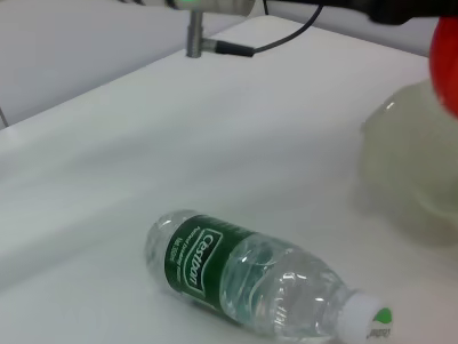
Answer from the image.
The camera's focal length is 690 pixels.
Width of the bottle @ column 250, row 277 please. In cm, please. Answer in JSON.

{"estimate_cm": 6.1}

